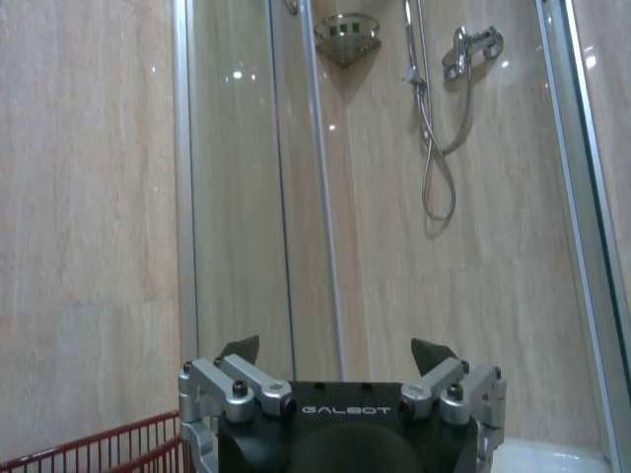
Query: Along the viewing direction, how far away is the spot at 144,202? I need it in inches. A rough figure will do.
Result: 33 in or so.
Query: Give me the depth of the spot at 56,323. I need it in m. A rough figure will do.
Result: I'd say 0.68 m.
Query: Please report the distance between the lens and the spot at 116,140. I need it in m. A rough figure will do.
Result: Estimated at 0.82 m.
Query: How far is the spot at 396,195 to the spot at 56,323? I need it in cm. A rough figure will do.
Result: It's about 122 cm.
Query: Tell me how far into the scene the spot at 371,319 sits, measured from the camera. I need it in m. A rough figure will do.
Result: It's 1.48 m away.
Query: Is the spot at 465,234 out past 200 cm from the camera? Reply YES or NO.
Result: NO
